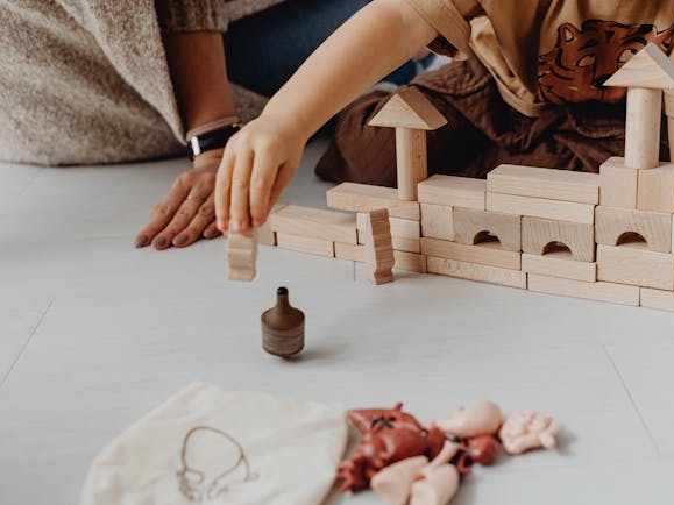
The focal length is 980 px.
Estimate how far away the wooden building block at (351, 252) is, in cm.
118.6
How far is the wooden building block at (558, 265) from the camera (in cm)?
106.8
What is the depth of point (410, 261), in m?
1.157
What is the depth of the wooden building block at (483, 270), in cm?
111.8
